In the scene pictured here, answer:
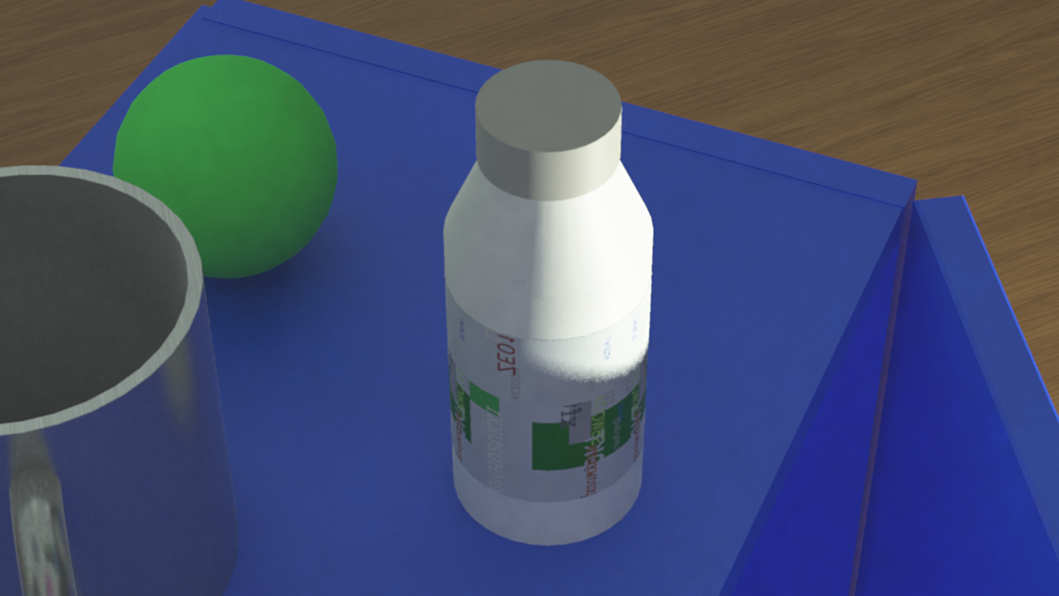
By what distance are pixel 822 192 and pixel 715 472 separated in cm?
10.7

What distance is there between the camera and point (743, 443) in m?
0.553

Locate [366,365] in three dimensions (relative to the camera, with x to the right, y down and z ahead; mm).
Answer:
(-41, 17, 573)

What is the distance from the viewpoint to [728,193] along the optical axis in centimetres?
61.9

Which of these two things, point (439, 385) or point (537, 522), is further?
point (439, 385)

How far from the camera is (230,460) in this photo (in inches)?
21.65

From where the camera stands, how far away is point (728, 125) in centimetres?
155.3

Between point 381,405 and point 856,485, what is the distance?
190 millimetres

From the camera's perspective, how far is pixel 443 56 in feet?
2.174

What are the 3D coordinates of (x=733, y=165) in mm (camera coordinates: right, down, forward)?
(56, -36, 628)

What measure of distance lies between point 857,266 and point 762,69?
101.3cm

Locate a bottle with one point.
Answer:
[548,310]

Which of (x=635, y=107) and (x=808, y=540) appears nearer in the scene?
(x=635, y=107)

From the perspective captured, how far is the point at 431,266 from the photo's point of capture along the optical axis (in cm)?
59.9

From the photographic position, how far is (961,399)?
1.943 feet

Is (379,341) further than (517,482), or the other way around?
(379,341)

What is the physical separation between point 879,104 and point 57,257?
1.114m

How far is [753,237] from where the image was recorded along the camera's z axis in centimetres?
60.7
